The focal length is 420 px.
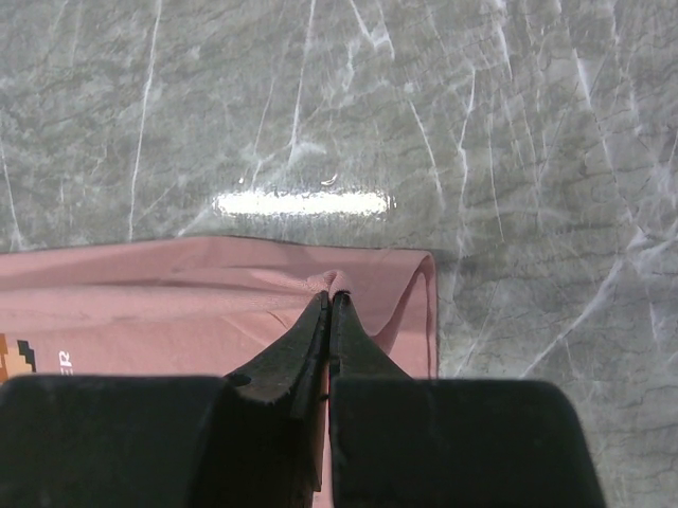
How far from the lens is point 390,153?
0.710 feet

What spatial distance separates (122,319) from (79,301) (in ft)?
0.133

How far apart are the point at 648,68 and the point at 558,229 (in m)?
0.074

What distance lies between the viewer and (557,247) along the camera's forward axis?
191 mm

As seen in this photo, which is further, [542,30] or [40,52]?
[40,52]

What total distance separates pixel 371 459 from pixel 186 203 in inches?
10.51

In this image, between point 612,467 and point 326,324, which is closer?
point 326,324

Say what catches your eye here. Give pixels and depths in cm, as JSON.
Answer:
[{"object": "t-shirt", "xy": [160, 296], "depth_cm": 27.6}]

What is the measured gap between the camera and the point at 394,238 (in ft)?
0.719

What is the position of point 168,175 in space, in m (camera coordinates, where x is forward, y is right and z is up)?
(0.274, -0.118, 0.051)

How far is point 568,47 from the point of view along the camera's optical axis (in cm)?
18.2

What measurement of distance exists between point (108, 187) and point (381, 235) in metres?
0.207

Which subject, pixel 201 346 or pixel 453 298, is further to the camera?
pixel 201 346

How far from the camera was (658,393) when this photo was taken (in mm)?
181

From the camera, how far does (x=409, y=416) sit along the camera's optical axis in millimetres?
32

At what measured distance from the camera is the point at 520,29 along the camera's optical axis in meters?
0.188

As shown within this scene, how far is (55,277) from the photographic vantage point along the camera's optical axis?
0.318 meters

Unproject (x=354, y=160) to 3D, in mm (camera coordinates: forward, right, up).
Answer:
(224, 4, 49)
